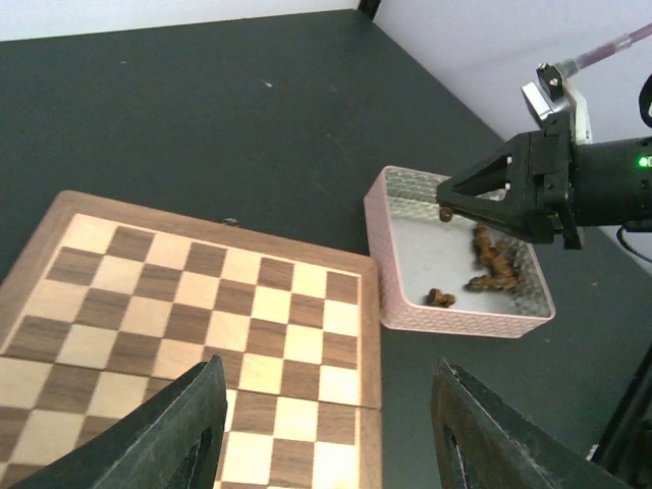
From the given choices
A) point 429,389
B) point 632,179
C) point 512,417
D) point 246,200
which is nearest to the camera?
point 512,417

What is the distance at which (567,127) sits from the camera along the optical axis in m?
0.26

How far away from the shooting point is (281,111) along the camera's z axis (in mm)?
517

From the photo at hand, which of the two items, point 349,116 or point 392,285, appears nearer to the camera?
point 392,285

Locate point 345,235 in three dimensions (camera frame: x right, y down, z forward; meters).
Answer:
(0.020, -0.012, 0.433)

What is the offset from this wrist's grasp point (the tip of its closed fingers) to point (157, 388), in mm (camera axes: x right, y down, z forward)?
(-118, 65, 178)

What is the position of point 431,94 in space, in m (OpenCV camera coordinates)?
(0.172, -0.253, 0.659)

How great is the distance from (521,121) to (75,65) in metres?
0.65

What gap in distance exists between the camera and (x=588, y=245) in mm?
561

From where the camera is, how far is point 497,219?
0.29m

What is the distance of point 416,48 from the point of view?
758 mm

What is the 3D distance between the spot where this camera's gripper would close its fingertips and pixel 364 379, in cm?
24.0

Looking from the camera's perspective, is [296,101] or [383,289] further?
[296,101]

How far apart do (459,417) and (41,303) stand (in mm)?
308

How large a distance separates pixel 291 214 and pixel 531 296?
272mm

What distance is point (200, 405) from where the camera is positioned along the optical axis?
78 millimetres

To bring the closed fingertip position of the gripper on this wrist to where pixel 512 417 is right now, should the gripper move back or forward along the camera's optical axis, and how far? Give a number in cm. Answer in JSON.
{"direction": "back", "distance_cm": 3.1}

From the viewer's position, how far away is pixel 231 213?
403 millimetres

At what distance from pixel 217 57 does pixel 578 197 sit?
18.88 inches

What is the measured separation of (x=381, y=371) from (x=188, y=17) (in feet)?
1.86

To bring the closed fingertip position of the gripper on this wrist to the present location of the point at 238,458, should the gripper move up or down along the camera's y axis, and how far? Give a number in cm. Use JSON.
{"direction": "down", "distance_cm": 10.9}

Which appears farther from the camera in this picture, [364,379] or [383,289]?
[383,289]

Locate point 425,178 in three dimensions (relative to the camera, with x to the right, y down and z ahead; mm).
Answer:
(112, -78, 458)

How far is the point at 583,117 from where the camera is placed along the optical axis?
278mm

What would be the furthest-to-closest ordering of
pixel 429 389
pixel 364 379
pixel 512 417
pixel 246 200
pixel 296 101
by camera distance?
pixel 296 101 → pixel 246 200 → pixel 429 389 → pixel 364 379 → pixel 512 417

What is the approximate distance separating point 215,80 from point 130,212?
25.1 centimetres

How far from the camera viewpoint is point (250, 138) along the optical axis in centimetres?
47.2
